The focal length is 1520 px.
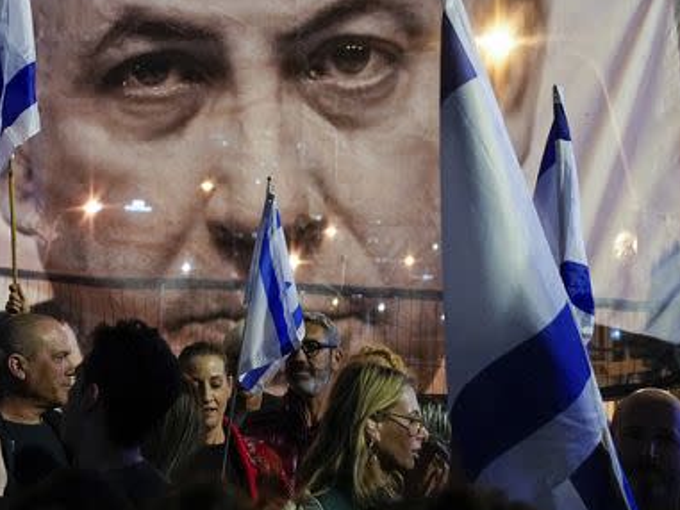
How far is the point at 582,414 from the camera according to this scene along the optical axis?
153 inches

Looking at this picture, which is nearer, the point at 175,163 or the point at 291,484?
the point at 291,484

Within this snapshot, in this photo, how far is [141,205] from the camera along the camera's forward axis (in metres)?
10.2

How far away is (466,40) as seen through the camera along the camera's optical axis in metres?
4.20

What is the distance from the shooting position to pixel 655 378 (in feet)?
33.6

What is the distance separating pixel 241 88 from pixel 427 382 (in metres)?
2.36

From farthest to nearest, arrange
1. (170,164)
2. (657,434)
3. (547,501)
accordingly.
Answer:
(170,164) → (657,434) → (547,501)

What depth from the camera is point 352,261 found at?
33.7 ft

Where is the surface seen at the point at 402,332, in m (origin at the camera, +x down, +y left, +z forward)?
(0.52, -0.42, 10.27)

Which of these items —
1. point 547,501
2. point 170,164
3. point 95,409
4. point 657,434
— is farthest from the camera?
point 170,164

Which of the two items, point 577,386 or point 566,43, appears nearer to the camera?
point 577,386

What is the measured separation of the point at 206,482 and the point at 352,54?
796 cm

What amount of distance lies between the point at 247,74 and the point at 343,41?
714 millimetres

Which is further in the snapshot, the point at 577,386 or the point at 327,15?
the point at 327,15

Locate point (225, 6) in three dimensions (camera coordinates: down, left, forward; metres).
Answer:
(-1.72, 0.79, 10.42)

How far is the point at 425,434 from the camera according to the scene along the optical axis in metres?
5.52

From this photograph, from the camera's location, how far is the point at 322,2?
10547 mm

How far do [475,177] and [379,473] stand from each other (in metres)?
1.38

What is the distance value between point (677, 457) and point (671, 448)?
5 cm

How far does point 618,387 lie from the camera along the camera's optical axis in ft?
32.4

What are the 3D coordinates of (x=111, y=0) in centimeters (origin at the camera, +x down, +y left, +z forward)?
(-175, 157, 1032)

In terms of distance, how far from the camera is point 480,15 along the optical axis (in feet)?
34.8

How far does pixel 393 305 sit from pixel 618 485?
643 centimetres
